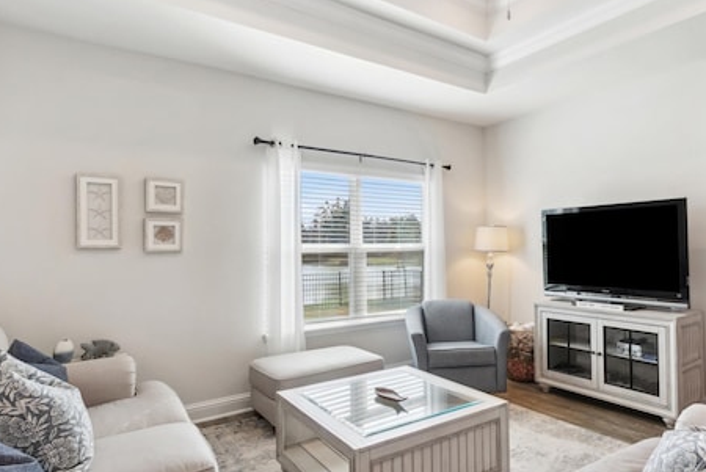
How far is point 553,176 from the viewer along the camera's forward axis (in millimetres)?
4232

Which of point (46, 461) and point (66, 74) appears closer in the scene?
point (46, 461)

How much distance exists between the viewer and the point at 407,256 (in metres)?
4.56

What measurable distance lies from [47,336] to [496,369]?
320 centimetres

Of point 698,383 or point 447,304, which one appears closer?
point 698,383

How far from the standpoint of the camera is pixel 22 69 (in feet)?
10.2

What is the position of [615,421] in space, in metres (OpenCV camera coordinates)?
(1.92, 1.35, 3.01)

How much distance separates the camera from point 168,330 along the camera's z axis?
3419mm

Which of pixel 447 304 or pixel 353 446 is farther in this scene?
pixel 447 304

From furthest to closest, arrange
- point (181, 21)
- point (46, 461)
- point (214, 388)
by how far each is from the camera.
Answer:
point (214, 388)
point (181, 21)
point (46, 461)

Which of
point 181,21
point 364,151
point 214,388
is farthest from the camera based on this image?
point 364,151

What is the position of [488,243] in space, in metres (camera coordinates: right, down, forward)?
(1.42, 0.08, 4.51)

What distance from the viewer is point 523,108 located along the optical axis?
4.37m

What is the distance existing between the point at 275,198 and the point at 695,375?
3.48 meters

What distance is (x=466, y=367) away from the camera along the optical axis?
3.61 metres

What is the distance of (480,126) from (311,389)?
3642 millimetres

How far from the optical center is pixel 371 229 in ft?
14.2

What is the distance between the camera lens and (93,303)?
126 inches

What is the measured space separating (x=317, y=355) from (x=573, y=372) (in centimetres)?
211

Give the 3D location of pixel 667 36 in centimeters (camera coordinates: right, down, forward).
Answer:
(207, -131, 278)

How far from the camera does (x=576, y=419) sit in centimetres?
307

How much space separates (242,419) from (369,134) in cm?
269

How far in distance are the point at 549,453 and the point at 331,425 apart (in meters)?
1.45
